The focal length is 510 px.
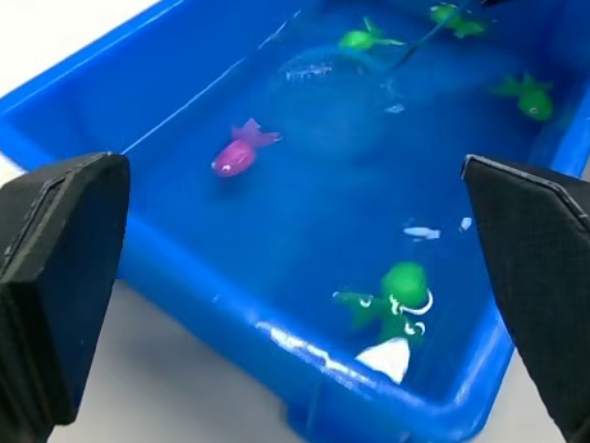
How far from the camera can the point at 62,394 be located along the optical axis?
0.217ft

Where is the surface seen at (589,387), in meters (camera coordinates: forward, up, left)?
(0.067, -0.021, -0.038)

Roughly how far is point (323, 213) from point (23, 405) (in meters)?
0.180

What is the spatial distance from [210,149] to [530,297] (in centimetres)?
19.6

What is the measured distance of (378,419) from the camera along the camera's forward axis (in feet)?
0.434

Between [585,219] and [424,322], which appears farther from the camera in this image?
[424,322]

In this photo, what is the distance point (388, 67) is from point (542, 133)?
0.094 m

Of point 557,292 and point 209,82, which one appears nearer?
point 557,292

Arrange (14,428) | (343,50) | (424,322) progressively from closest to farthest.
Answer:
1. (14,428)
2. (424,322)
3. (343,50)

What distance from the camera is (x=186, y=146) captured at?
25.2 centimetres

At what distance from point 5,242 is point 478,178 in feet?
0.261

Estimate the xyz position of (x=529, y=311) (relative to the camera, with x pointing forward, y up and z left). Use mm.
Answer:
(80, -14, -36)

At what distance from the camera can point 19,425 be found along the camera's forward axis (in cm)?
6.3

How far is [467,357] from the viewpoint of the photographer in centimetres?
13.7

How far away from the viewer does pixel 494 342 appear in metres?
0.137

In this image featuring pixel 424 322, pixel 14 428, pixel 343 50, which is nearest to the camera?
pixel 14 428

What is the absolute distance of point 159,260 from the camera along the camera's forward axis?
15.0 centimetres

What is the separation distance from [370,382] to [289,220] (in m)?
0.110

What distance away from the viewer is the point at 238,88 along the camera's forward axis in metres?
0.276

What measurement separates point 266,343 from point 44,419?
7.8cm

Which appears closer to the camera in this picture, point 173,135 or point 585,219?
point 585,219

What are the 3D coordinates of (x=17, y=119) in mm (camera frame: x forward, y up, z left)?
(181, 38, 105)

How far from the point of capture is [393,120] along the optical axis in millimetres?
272
